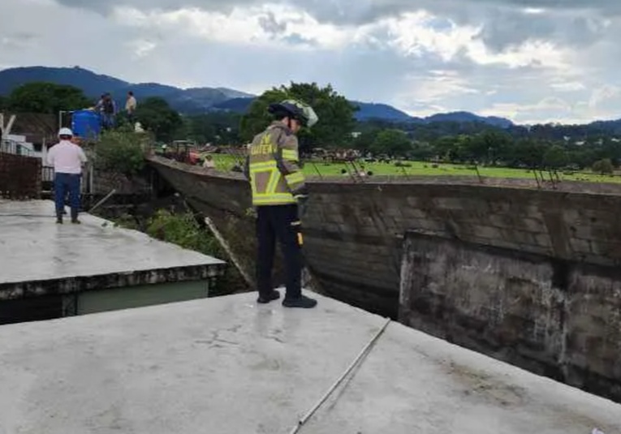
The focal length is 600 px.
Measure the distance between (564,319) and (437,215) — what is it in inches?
73.8

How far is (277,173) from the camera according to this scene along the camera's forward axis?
440 cm

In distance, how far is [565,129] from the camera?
15.2 m

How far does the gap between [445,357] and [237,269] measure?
7395 millimetres

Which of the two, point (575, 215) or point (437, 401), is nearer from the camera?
point (437, 401)

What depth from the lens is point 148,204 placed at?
16828 mm

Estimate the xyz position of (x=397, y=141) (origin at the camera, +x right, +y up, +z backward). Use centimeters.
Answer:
(508, 441, -3494)

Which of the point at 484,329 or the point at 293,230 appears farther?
the point at 484,329

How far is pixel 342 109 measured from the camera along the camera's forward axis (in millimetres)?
70250

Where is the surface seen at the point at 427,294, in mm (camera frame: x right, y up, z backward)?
(1481, -977, -7574)

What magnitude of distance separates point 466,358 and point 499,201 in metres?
3.19

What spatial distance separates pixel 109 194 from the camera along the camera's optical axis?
15.5 m

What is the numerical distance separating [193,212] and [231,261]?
4.15 m

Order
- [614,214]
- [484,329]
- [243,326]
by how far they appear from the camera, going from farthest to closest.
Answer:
[484,329] → [614,214] → [243,326]

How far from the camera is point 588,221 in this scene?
5754 millimetres

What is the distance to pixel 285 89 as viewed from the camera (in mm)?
68375

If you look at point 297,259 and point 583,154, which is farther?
point 583,154

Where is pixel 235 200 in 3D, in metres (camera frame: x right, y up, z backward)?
(-1.46, 0.31, -11.56)

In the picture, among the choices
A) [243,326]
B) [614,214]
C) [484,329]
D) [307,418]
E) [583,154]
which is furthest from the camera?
[583,154]

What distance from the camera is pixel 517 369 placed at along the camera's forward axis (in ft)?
11.4

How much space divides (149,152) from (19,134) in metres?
48.6

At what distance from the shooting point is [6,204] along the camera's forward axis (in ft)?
37.1

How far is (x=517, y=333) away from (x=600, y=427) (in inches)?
153
